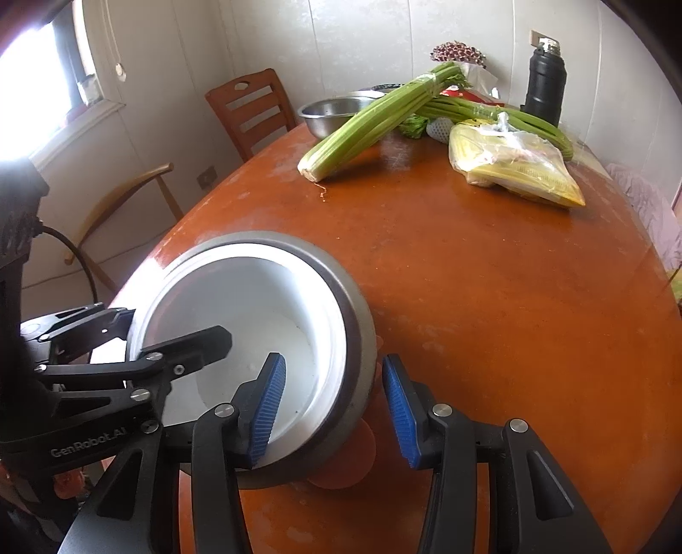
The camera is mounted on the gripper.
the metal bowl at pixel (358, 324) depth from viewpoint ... 4.7 in.
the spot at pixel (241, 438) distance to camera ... 2.7 in.
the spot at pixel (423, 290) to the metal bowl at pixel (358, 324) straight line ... 4.7 in.
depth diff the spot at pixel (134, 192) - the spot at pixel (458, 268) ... 17.1 in.
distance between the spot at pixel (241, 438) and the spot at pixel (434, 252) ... 9.1 in.
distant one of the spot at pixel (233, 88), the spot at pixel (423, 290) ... The spot at pixel (233, 88).
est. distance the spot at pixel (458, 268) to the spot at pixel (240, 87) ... 45.4 in.
